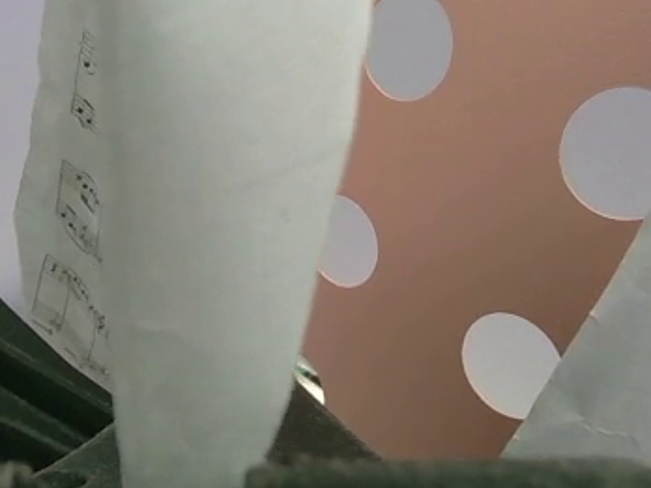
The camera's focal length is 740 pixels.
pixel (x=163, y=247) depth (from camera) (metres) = 0.064
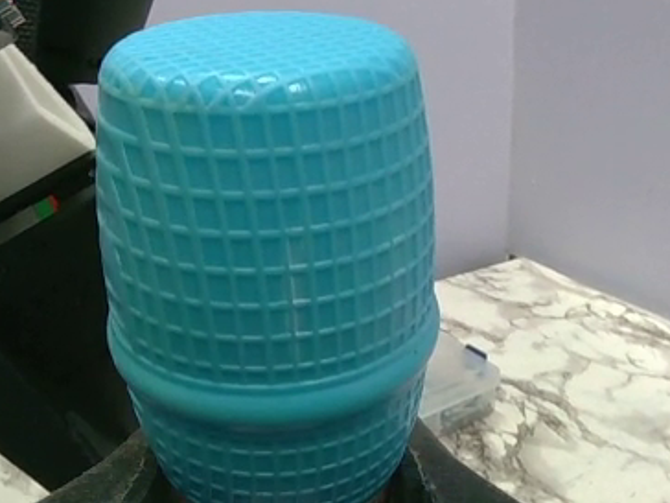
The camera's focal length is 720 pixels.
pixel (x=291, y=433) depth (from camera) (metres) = 0.084
